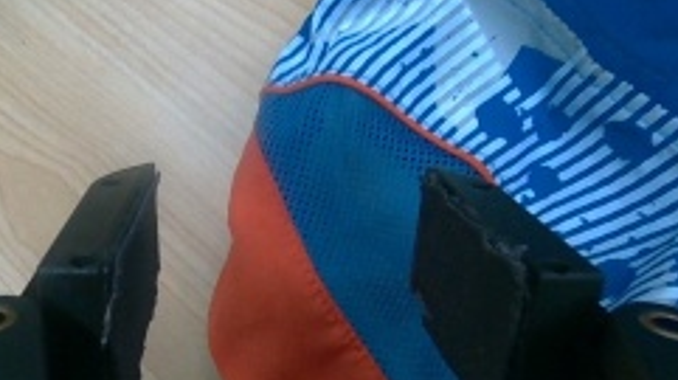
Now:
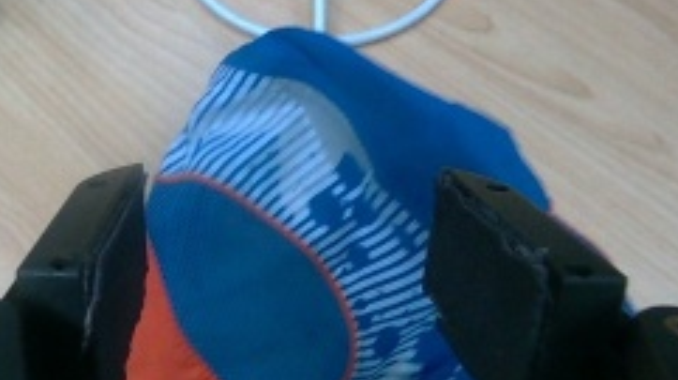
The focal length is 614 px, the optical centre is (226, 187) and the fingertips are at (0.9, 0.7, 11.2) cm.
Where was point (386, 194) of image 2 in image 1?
[603, 82]
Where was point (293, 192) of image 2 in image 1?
[454, 100]
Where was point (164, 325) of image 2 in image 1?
[293, 268]
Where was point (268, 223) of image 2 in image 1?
[425, 136]
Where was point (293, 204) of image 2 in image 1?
[455, 114]
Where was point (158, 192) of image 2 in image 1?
[273, 105]
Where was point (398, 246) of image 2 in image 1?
[607, 157]
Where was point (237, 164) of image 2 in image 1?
[383, 63]
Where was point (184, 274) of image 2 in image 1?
[315, 202]
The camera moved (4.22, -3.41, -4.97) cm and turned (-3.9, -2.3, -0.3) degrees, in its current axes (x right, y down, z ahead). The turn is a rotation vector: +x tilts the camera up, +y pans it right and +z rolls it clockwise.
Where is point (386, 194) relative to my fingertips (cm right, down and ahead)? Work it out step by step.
In image 1: (603, 82)
Lens distortion: small
Without the rotation = (603, 82) rotated by (3.9, 2.3, 0.3) degrees = (644, 37)
Disparity in x = 644 - 386 = 258 px
Pixels from centre = 644 - 226 = 418 px
Depth = (focal length × move right - pixels from centre × move ahead) / disparity = (614 × 4.22 - 418 × (-4.97)) / 258 = (2591.08 - (-2077.46)) / 258 = 4668.54 / 258 = 18.1 cm
Right of the camera = (x - centre x) × depth / focal length = (386 - 226) × 18.1 / 614 = 4.7 cm
Down from the camera = (y - centre y) × depth / focal length = (194 - 187) × 18.1 / 614 = 0.2 cm
From the fingertips = (right, down, depth) - fingertips = (4.7, 0.2, 18.1) - (0.9, 0.7, 11.2) = (3.8, -0.5, 6.9) cm
Between the fingers? no
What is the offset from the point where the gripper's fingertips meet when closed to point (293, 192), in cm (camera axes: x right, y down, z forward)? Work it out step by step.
In image 1: (454, 100)
Lens distortion: small
Without the rotation = (454, 100) rotated by (3.9, 2.3, 0.3) degrees = (486, 56)
Disparity in x = 486 - 293 = 193 px
Pixels from centre = 486 - 226 = 260 px
Depth = (focal length × move right - pixels from centre × move ahead) / disparity = (614 × 4.22 - 260 × (-4.97)) / 193 = (2591.08 - (-1292.2)) / 193 = 3883.28 / 193 = 20.1 cm
Right of the camera = (x - centre x) × depth / focal length = (293 - 226) × 20.1 / 614 = 2.2 cm
Down from the camera = (y - centre y) × depth / focal length = (192 - 187) × 20.1 / 614 = 0.2 cm
From the fingertips = (right, down, depth) - fingertips = (2.2, 0.2, 20.1) - (0.9, 0.7, 11.2) = (1.3, -0.5, 8.9) cm
Between the fingers? no
